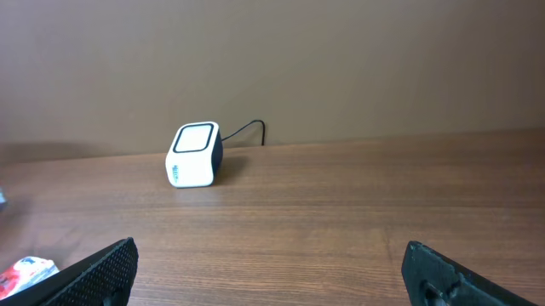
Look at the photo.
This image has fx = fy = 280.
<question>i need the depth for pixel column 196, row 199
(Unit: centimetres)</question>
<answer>48.1 cm.</answer>
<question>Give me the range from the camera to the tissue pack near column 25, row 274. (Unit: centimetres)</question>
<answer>32.9 cm.</answer>
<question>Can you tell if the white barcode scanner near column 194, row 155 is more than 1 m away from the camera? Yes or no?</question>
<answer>No.</answer>
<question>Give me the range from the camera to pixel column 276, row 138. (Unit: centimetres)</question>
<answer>64.3 cm.</answer>
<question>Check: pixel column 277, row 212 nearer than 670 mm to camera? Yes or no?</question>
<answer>Yes.</answer>
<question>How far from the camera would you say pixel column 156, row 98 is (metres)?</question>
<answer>0.641 m.</answer>
